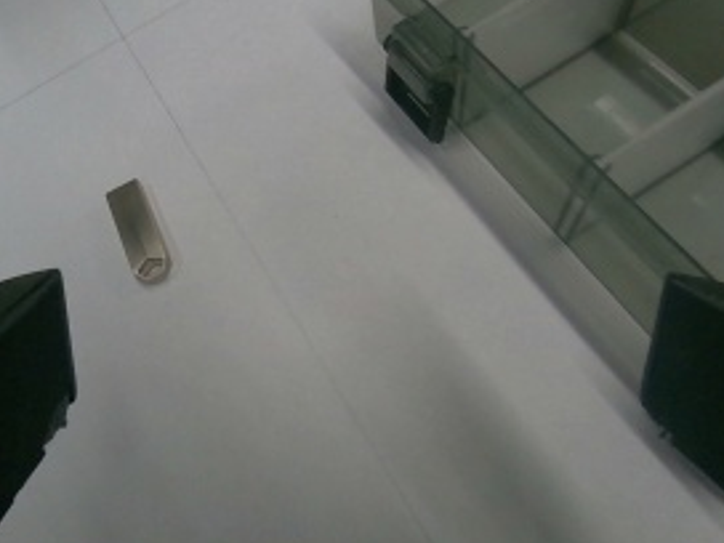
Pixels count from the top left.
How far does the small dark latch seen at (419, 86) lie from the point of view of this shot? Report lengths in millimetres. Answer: 164
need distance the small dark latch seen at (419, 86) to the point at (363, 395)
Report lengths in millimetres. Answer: 87
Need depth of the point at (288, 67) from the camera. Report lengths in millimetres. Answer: 204
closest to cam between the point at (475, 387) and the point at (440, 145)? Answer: point at (475, 387)
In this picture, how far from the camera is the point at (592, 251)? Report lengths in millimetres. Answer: 156
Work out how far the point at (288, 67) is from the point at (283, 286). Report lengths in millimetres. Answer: 83
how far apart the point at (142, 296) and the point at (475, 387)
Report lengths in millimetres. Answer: 103
